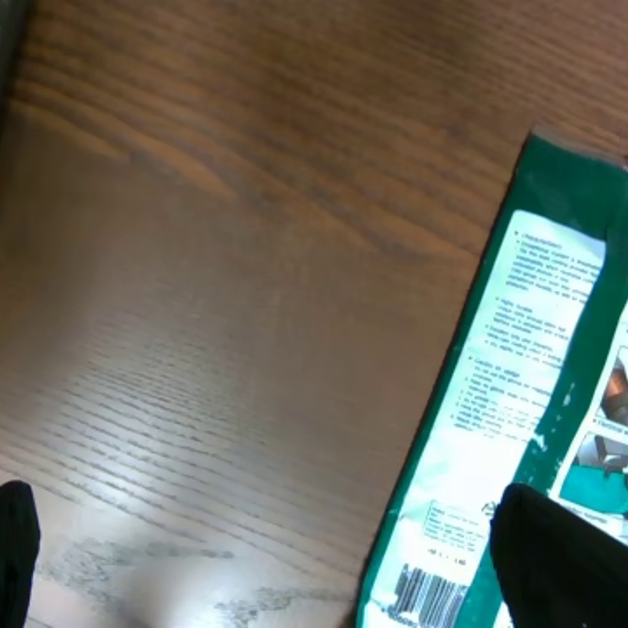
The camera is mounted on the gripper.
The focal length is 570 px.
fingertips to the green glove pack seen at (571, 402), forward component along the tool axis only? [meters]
0.172 meters
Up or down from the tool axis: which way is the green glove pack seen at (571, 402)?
down
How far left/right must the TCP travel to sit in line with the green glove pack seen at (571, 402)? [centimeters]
16.1 centimeters to the right
